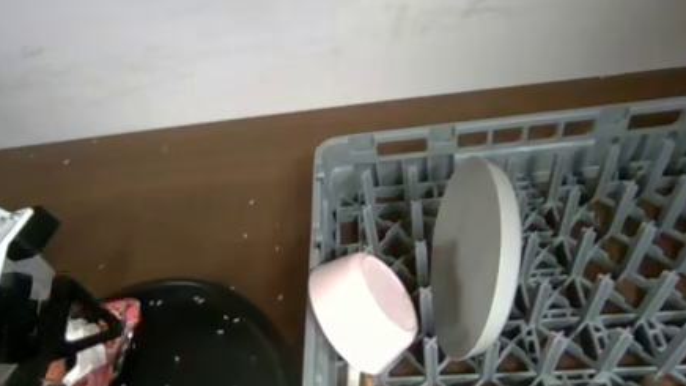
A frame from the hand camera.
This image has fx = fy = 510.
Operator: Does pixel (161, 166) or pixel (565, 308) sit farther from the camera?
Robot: Pixel (161, 166).
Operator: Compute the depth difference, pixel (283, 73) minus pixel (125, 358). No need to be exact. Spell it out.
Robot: Two hundred fifteen millimetres.
